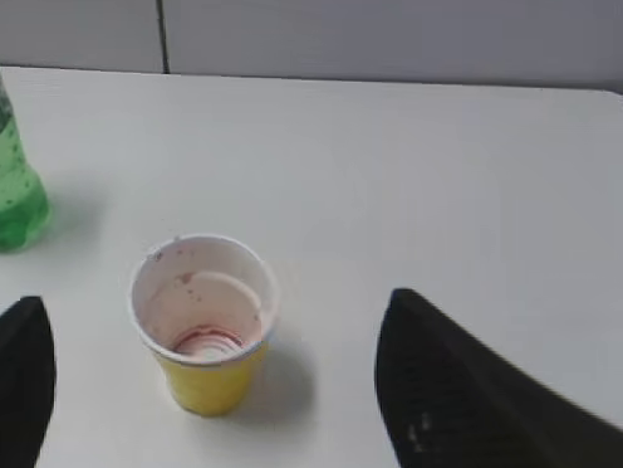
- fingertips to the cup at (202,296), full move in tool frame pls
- left by 0.005 metres, then down by 0.105 metres, then forward by 0.189 metres
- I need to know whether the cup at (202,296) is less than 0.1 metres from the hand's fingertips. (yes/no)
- no
